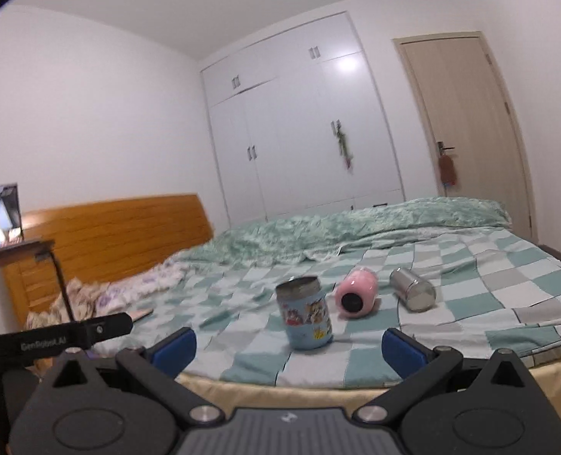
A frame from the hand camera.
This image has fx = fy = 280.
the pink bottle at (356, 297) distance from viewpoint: 52.7 centimetres.
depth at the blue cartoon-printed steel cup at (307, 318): 43.8 centimetres.
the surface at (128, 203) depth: 179.1 centimetres.
